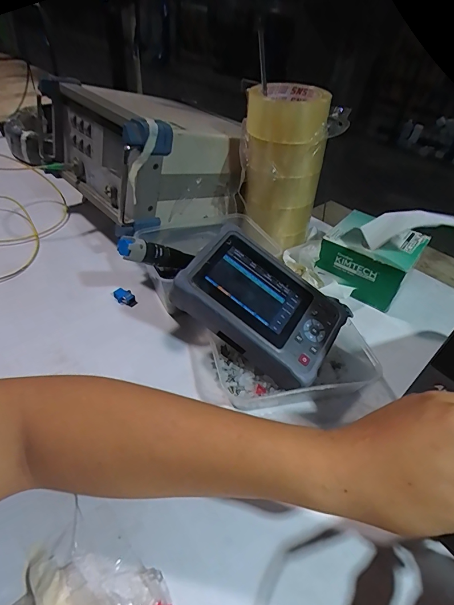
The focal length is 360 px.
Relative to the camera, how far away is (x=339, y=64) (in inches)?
51.24

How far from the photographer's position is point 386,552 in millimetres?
284

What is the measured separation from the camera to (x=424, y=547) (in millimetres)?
290

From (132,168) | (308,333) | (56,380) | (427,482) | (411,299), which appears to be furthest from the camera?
(411,299)

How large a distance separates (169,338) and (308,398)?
0.177 meters

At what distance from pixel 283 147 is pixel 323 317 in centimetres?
23.7

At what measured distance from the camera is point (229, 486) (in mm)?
236

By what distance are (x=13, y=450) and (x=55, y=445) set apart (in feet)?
0.084

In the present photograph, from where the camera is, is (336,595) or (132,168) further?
(132,168)

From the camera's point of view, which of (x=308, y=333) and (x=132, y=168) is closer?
(x=308, y=333)

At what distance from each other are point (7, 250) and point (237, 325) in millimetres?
406

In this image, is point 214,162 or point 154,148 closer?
point 154,148

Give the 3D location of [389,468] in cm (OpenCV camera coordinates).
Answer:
(9.3, 9.5, 20.4)

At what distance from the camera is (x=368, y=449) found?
0.215 meters

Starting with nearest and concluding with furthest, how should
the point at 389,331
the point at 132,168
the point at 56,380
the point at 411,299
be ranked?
1. the point at 56,380
2. the point at 132,168
3. the point at 389,331
4. the point at 411,299

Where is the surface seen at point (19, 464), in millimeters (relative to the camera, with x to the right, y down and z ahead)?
(-139, 109, 239)

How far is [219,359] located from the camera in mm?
399

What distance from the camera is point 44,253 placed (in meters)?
0.525

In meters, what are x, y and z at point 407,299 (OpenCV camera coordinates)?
(0.274, -0.005, 0.542)

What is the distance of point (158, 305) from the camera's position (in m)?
0.474

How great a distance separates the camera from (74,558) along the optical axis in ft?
0.854

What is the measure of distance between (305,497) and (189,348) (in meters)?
0.236

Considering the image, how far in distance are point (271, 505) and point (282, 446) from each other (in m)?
0.106
